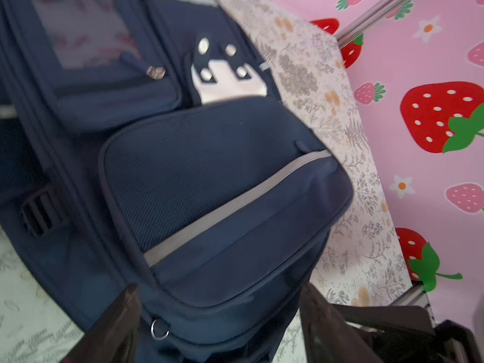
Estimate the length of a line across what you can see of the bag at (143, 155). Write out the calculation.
True span ≈ 38.1 cm
Endpoints: (15, 248), (268, 65)
Apparent span = √((268 - 15)² + (248 - 65)²) = 312 px
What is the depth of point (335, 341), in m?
0.07
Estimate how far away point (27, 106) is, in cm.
19.4
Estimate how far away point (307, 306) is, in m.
0.09
